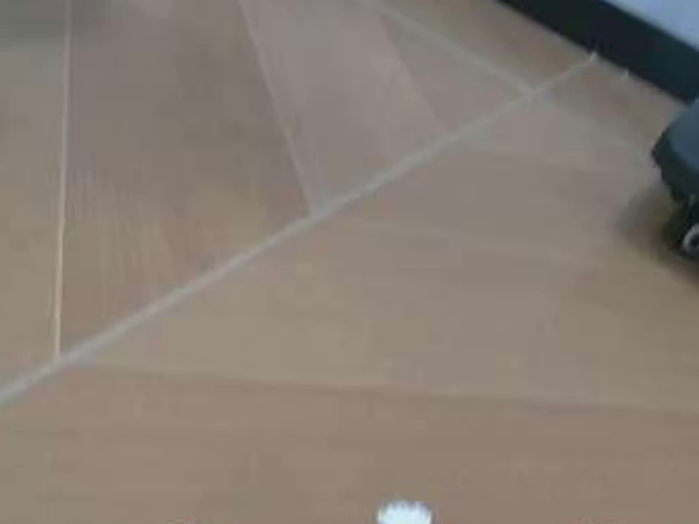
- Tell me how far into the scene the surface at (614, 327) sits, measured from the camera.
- The depth is 495 mm.
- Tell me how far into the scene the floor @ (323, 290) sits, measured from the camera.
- The depth is 427 mm.
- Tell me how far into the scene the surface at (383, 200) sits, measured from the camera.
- The depth is 527 mm.
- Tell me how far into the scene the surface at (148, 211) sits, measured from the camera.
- The depth is 432 mm.
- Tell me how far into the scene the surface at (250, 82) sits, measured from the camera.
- The depth is 605 mm.
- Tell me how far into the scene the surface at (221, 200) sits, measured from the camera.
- The depth is 463 mm.
